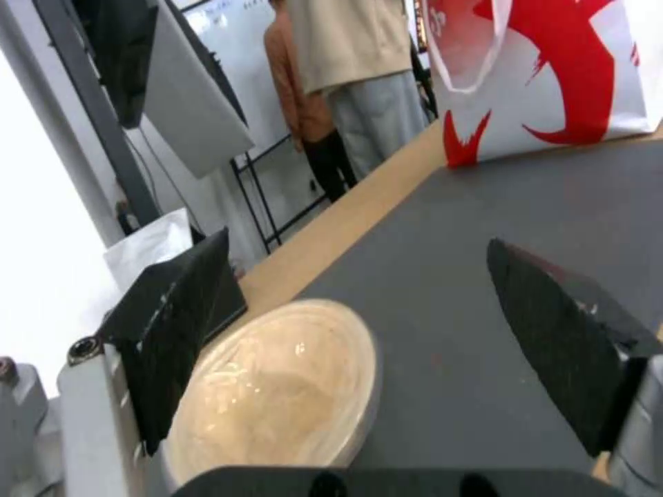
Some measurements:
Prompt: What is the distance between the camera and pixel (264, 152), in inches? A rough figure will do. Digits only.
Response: 118

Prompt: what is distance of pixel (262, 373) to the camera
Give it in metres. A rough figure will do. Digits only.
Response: 0.33

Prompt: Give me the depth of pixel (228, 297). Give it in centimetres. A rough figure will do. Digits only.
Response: 56

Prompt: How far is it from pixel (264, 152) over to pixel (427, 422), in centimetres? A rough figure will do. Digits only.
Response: 291

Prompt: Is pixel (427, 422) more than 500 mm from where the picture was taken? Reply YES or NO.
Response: NO.

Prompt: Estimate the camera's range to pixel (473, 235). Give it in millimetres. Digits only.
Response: 434

